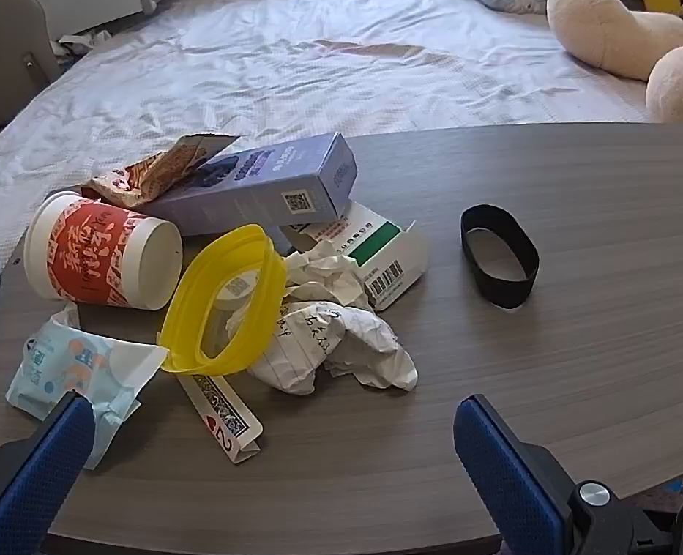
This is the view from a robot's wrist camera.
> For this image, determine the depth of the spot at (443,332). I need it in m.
It's 0.228 m away.
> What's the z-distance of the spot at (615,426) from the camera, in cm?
Its depth is about 18.0 cm.
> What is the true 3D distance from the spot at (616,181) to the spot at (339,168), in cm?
23.1 cm or so.
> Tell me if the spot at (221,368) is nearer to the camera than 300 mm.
Yes.
